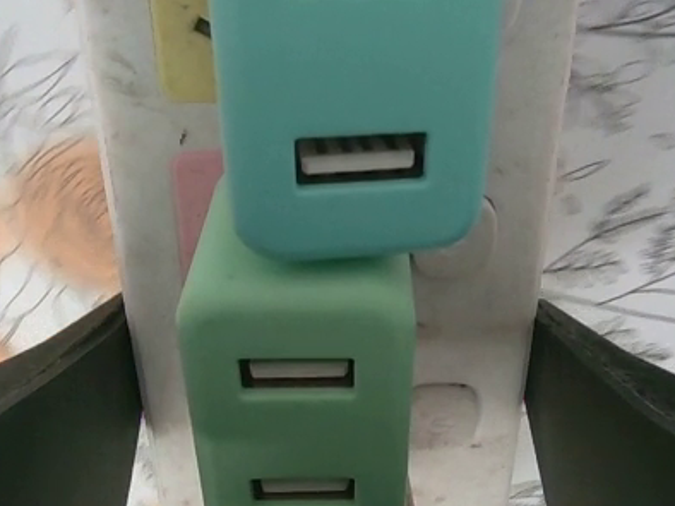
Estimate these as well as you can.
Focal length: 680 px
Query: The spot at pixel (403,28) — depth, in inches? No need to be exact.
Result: About 3 inches.
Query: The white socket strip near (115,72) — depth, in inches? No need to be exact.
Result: About 4 inches.
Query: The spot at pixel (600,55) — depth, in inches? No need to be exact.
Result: About 5 inches.
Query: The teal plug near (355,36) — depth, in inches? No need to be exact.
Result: About 3 inches.
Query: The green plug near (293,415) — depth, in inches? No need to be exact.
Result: About 4 inches.
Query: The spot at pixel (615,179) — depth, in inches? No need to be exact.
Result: About 6 inches.
